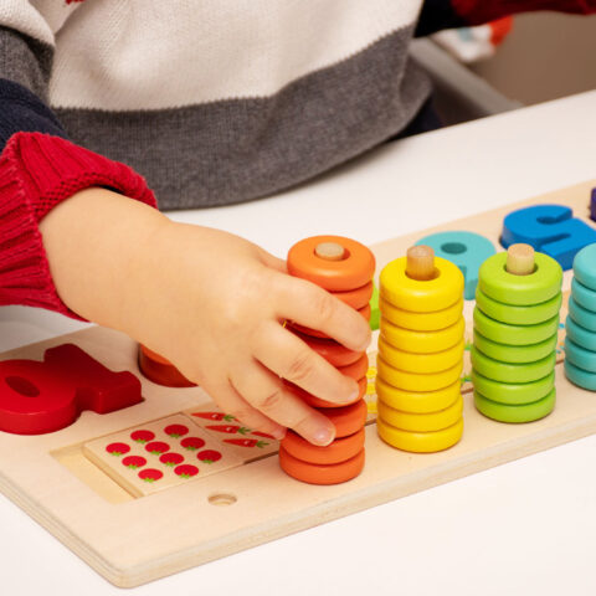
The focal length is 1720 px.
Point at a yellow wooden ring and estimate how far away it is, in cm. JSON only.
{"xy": [421, 437], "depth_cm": 56.4}
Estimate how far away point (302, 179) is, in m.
0.75
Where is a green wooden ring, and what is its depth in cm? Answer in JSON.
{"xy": [518, 312], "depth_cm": 56.2}
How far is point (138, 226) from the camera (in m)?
0.56
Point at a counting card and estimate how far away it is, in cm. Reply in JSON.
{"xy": [160, 455], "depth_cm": 56.8}
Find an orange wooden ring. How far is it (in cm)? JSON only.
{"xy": [332, 270], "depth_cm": 53.3}
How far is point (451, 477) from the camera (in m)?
0.56
